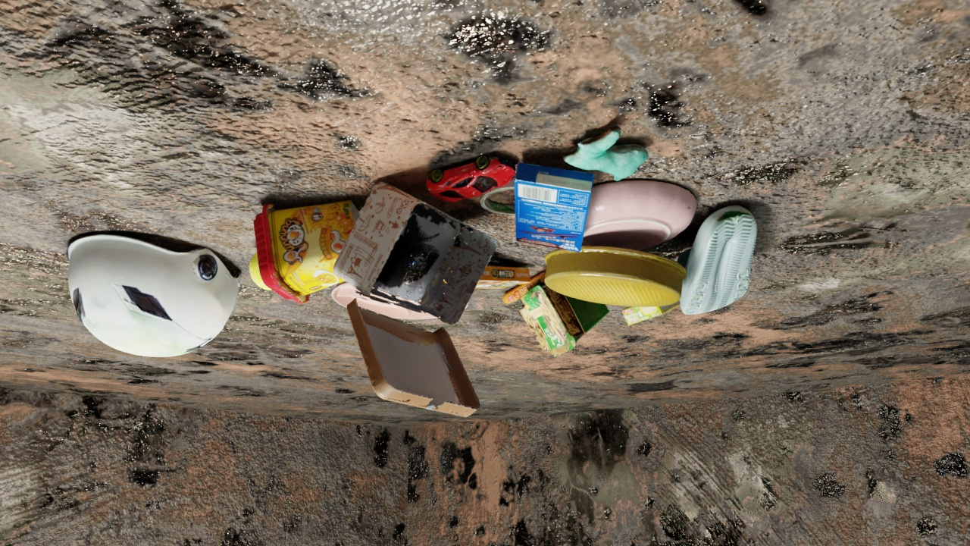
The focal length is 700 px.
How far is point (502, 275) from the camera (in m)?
1.085
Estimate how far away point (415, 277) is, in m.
0.777
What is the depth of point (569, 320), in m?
1.127
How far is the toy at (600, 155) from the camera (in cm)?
73.8
